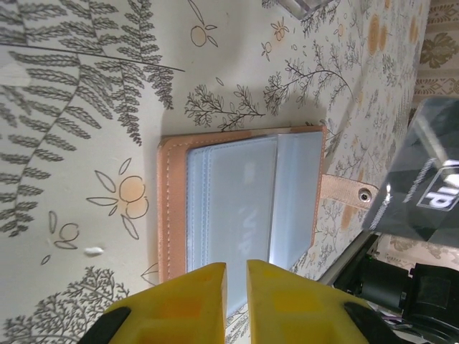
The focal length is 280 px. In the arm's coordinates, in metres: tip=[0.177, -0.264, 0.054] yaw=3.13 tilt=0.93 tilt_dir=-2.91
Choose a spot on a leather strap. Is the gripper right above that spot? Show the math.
Leather strap: pixel (356, 193)
Where the gripper would land: (171, 244)
Error right in the image: about 0.162 m
Error up in the image: about -0.019 m, ignoring height (the point only appears above the landing spot because of the viewpoint)
Image right, in the arm's axes = (cos(yaw), sin(yaw)) = (cos(3.13), sin(3.13)) = (-1.000, 0.012)
Image up, in the arm's axes = (-sin(yaw), cos(yaw)) = (-0.012, -1.000)
Move = error right * image right + error up * image up = 0.162 * (-1.000, 0.012) + (-0.019) * (-0.012, -1.000) = (-0.162, 0.021) m
Goal = tip + move = (0.177, -0.264) + (-0.162, 0.021) = (0.015, -0.243) m
Length of the move = sqrt((-0.162)^2 + 0.021^2) = 0.163 m
Lined up (within 0.02 m)? 0.163 >= 0.02, so no
